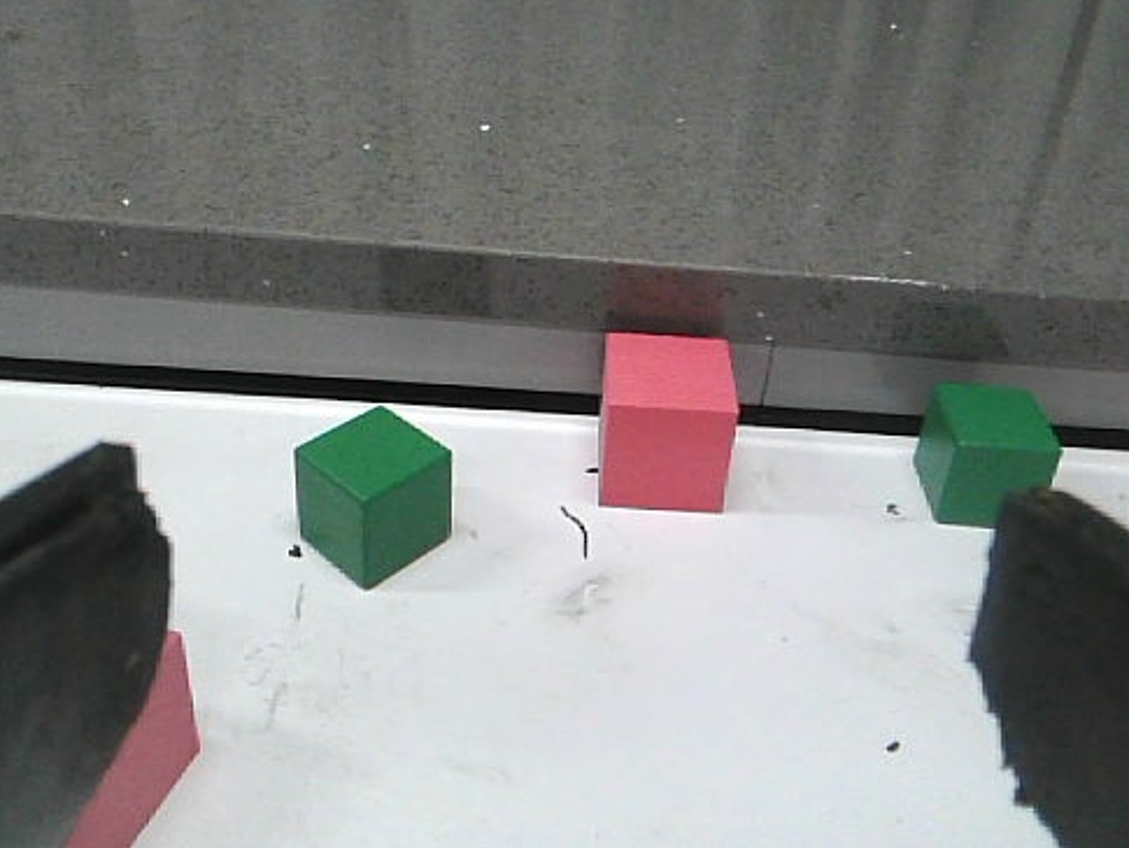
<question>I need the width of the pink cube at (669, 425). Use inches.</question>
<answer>2.3 inches</answer>
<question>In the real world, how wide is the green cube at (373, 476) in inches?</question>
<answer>2.9 inches</answer>
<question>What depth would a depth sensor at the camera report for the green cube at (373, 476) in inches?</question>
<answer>18.4 inches</answer>
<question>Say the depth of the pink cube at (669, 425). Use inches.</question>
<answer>20.0 inches</answer>
